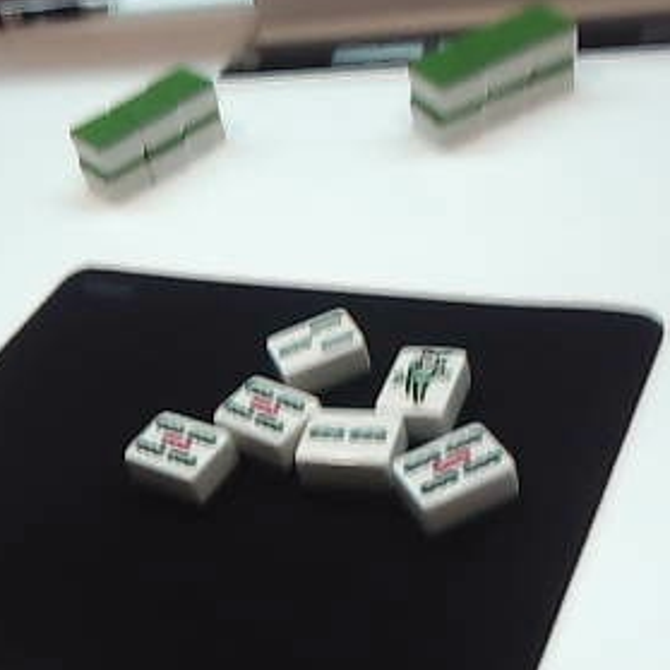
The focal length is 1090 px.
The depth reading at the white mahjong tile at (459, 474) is 18.0 inches.
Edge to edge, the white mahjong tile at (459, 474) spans 1.8 inches.
